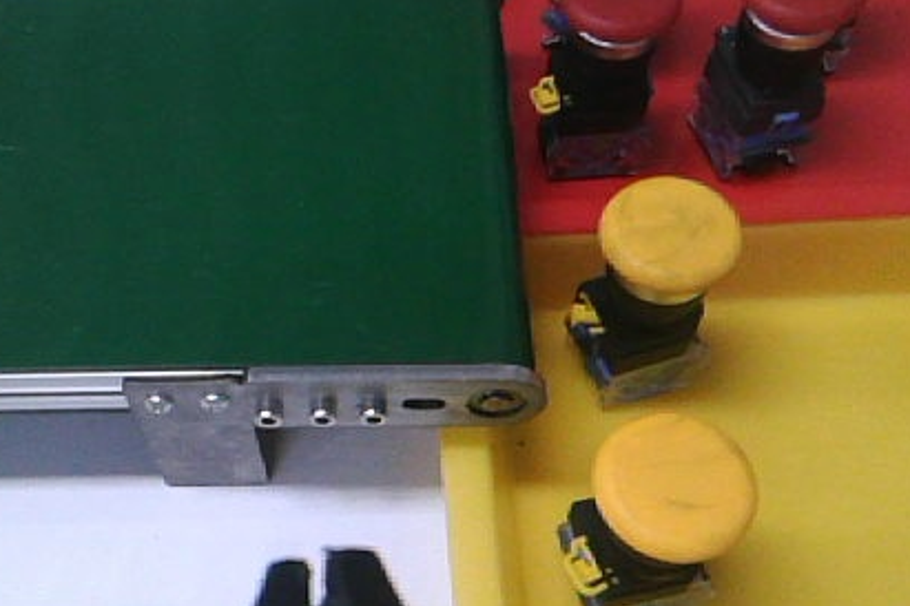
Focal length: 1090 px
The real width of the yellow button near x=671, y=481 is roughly 38 mm.
